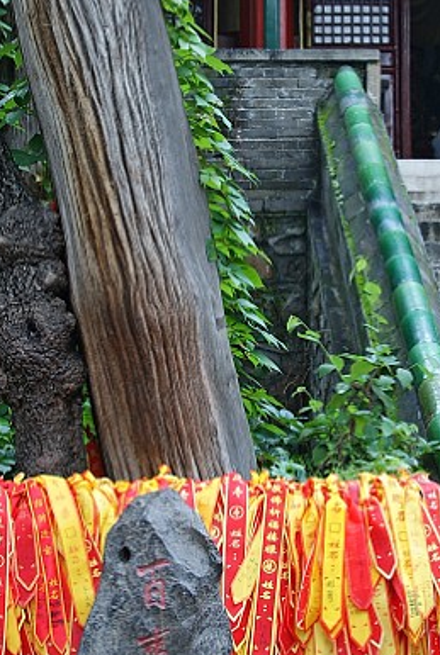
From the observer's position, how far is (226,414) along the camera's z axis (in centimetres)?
539

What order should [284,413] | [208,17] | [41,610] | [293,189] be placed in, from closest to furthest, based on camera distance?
[41,610]
[284,413]
[293,189]
[208,17]

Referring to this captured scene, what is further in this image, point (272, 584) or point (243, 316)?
point (243, 316)

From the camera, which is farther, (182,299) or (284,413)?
(284,413)

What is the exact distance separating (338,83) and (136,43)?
4067 millimetres

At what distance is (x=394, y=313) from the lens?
21.9ft

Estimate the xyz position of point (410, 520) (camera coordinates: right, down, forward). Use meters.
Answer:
(0.57, 0.57, 4.55)

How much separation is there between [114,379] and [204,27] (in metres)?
8.70

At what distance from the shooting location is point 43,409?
5.39m

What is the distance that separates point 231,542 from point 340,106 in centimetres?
495

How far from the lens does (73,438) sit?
543 cm

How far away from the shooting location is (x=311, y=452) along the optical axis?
6.06m

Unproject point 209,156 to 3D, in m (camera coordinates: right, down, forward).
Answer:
(-0.05, -0.86, 7.81)

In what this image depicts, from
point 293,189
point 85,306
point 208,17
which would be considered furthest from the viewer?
point 208,17

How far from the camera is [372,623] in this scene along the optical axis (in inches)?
176

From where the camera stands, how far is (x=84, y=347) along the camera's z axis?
5.36 meters

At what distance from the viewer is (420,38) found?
55.0ft

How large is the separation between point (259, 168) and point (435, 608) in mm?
5053

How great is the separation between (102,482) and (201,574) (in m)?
0.74

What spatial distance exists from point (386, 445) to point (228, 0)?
8349mm

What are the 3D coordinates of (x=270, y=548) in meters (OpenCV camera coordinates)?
(0.15, 0.66, 4.54)

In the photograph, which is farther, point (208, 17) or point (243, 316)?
point (208, 17)

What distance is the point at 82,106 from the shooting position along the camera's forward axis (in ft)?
17.5
